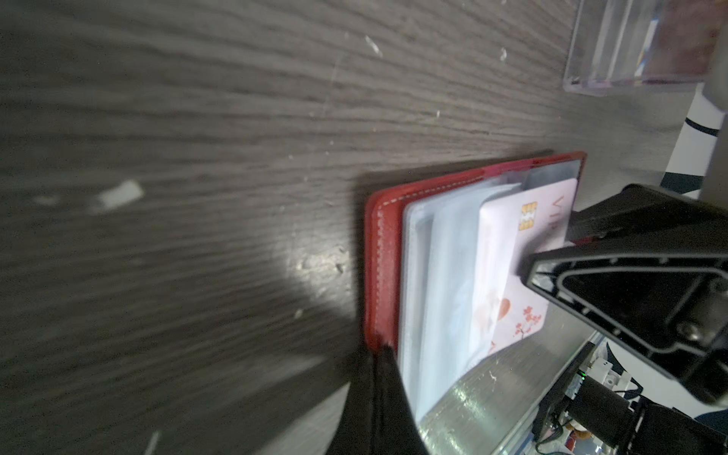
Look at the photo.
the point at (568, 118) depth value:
0.143 m
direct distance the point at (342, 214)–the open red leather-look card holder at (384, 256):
0.018 m
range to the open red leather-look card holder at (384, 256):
0.080 m
